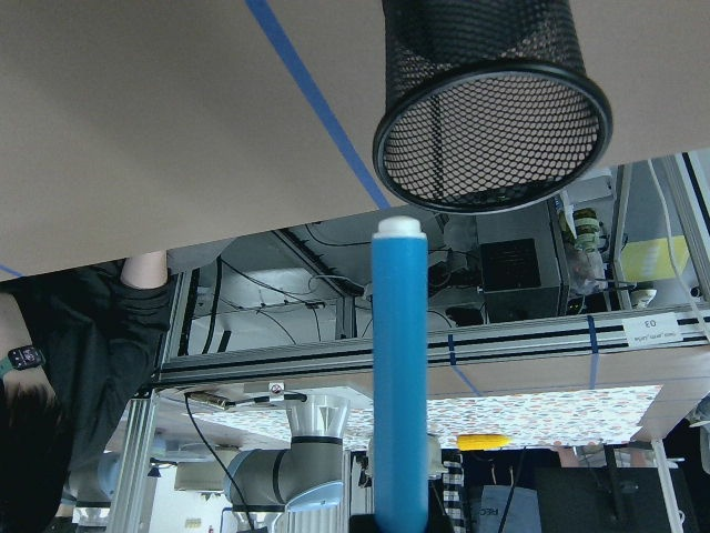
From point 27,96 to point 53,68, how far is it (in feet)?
0.123

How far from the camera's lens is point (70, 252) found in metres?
0.532

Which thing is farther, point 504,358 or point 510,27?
point 504,358

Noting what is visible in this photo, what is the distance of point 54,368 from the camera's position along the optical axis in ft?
3.055

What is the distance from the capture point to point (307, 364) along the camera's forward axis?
39.03 inches

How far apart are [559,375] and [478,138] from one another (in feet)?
2.626

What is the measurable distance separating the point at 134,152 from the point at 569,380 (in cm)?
83.2

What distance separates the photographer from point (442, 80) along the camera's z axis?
17.4cm

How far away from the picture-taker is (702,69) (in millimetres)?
294

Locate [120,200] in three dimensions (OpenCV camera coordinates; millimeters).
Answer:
(-198, -54, 431)

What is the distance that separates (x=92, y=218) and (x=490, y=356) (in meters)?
0.639

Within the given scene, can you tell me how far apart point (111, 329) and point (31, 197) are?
0.667 m

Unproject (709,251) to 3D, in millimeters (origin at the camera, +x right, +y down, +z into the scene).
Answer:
(456, -17, 657)

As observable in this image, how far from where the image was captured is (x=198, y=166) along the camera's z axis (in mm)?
384

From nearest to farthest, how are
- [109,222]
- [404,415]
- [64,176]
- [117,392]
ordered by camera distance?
[404,415] < [64,176] < [109,222] < [117,392]

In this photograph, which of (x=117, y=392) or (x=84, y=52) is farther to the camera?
(x=117, y=392)

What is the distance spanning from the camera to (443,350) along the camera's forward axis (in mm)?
878

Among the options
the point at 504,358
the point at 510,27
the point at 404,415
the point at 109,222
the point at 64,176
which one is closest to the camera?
the point at 404,415

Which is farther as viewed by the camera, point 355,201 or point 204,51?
point 355,201

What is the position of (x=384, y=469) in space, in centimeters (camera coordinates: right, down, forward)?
(0.7, 5.0, 12.4)

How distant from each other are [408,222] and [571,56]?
0.102 metres

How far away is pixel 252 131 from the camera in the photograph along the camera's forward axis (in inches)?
13.64

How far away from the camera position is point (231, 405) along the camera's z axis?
3.724ft
